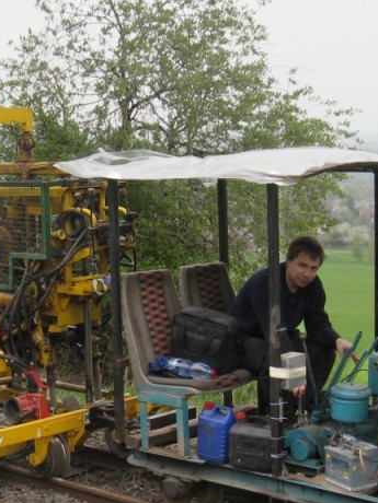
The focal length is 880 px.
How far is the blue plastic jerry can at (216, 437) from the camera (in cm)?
584.0
